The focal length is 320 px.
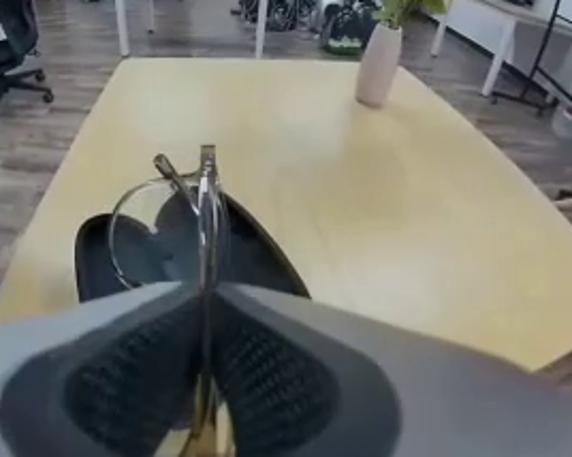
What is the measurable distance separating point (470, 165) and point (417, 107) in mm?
157

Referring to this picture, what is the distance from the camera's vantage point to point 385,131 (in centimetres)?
46.8

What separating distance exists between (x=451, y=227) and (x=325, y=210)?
14.1 cm

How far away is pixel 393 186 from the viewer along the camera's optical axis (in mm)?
387

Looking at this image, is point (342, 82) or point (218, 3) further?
point (218, 3)

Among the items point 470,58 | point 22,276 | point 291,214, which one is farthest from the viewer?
point 470,58

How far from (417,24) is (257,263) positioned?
526.6cm

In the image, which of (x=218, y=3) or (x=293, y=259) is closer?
(x=293, y=259)

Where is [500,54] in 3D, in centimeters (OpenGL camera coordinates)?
(195.8, 133.7, -239.1)

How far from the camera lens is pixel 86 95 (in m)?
1.73

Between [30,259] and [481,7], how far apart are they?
507.2 centimetres

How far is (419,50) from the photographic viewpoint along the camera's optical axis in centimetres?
328.7

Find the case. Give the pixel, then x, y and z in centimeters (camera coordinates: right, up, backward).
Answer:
(167, 246), at (-9.3, -1.8, -25.2)

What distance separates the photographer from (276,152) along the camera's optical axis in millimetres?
398

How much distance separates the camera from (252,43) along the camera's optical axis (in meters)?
2.75

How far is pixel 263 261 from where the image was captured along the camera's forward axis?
0.782 ft

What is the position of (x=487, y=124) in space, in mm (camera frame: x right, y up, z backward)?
(1565, 679, -2277)

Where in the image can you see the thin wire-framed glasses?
(180, 206)

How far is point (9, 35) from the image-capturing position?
1061 mm
